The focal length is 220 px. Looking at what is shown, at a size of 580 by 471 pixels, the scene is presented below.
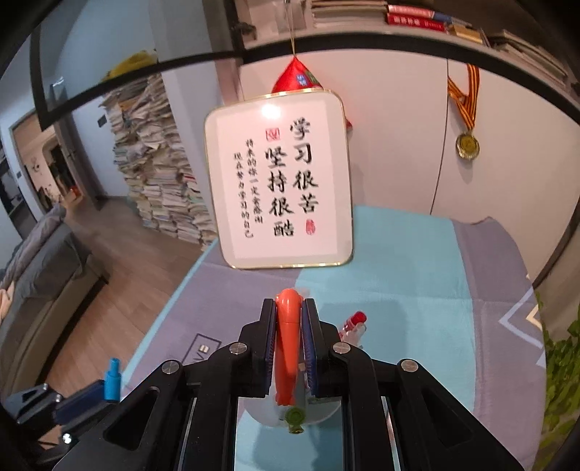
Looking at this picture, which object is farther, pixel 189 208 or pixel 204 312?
pixel 189 208

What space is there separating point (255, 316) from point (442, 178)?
0.53 meters

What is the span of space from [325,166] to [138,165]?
1.22 metres

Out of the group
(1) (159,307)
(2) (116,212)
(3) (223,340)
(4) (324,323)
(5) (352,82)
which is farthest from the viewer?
(2) (116,212)

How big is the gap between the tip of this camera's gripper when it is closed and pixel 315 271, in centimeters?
18.8

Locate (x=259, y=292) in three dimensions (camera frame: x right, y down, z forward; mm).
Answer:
(-40, 62, 302)

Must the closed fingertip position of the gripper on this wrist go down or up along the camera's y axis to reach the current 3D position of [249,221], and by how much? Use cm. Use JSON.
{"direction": "up", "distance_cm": 7.3}

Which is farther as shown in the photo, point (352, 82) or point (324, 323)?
point (352, 82)

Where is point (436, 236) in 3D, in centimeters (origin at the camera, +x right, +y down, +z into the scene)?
(25.4, -2.0, 32.2)

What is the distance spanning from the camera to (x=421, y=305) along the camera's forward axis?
0.795 ft

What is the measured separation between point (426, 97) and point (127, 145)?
1370 mm

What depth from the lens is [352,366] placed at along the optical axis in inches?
2.65

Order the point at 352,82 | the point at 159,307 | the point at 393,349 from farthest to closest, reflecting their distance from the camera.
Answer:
the point at 159,307, the point at 352,82, the point at 393,349

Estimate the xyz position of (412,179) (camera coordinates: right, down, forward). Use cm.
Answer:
(31.9, -17.5, 49.1)

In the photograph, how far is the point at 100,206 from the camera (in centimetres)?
223.1

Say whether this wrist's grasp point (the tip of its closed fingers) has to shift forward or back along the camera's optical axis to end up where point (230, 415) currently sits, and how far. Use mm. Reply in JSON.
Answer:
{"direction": "back", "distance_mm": 79}

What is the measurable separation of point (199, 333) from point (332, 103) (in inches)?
13.63

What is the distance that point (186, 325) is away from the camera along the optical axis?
27.4 cm

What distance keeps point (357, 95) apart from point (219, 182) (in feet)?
1.23

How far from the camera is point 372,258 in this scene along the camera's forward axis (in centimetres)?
31.3

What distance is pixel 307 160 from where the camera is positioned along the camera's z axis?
10.63 inches

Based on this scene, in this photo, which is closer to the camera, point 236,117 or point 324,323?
point 324,323

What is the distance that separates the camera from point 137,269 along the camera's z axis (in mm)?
1180

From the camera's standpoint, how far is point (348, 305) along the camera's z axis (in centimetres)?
26.6

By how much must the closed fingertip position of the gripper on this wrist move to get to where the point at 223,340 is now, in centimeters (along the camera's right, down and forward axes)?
(-8.2, 8.0, 12.5)

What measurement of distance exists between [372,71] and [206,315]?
565 mm

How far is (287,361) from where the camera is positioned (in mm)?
107
